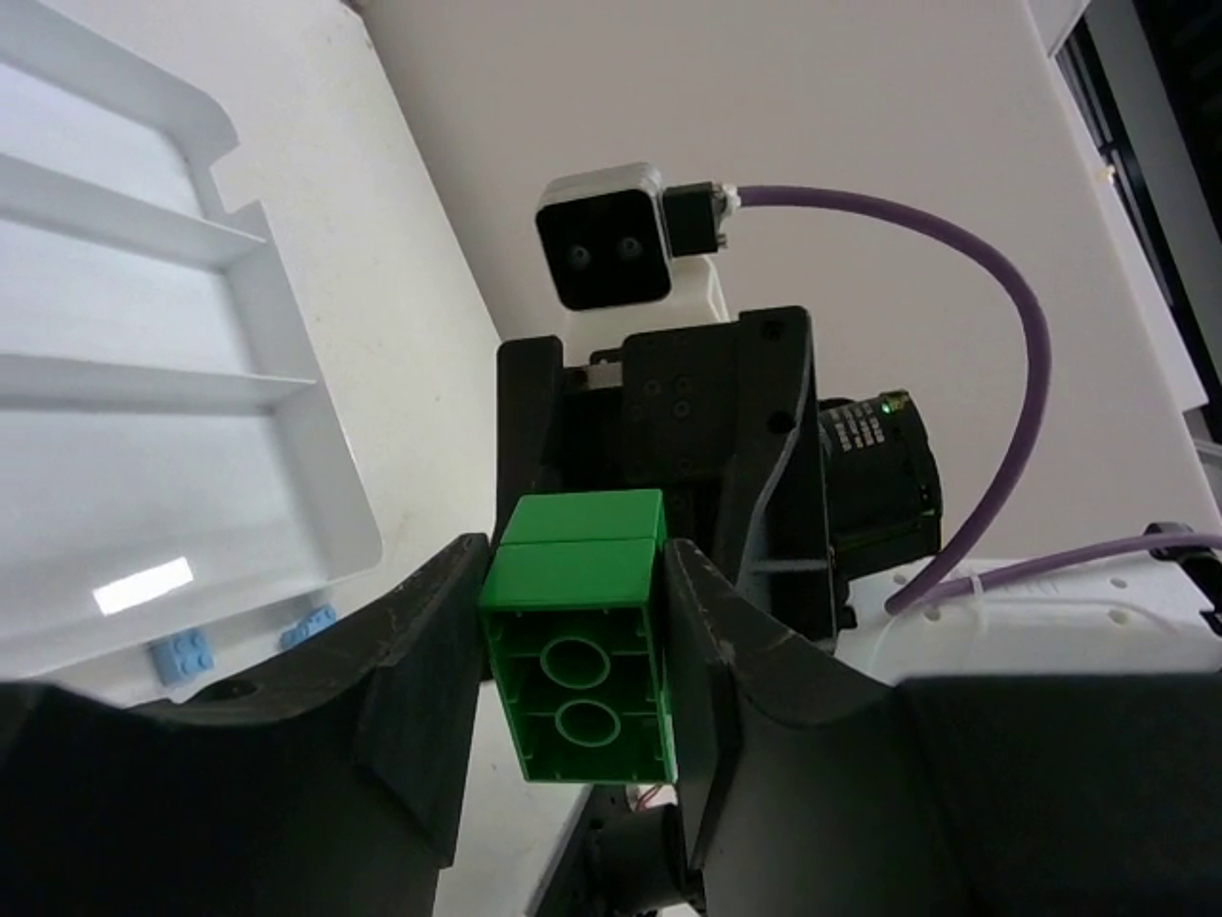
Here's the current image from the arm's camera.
> Measure longest side of the green brick at (604, 514). (in millimeters) Answer in JSON.
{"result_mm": 32}
> What depth does the camera see the green brick at (604, 514) at? (in millimeters) Answer in JSON.
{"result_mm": 154}
> Depth of the white tray from the viewer? (in millimeters) Answer in JSON.
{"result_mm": 319}
